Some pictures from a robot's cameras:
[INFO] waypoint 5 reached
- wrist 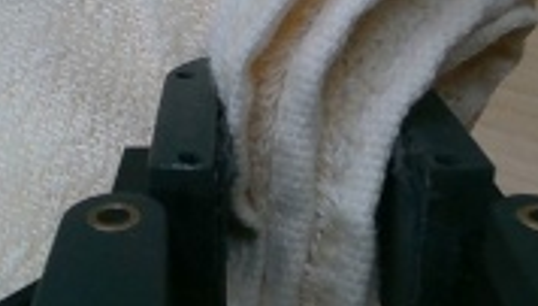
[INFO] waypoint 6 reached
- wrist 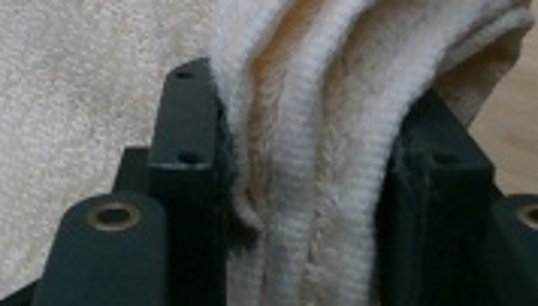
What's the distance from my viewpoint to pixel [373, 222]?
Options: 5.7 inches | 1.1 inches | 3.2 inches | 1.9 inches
3.2 inches
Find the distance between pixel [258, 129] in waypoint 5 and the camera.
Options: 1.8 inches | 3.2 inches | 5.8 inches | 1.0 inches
3.2 inches
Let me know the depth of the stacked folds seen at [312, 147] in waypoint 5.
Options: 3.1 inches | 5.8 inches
3.1 inches
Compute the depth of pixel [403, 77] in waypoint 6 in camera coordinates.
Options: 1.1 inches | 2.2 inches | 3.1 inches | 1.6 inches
3.1 inches
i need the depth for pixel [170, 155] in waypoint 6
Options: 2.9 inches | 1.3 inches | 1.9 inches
2.9 inches
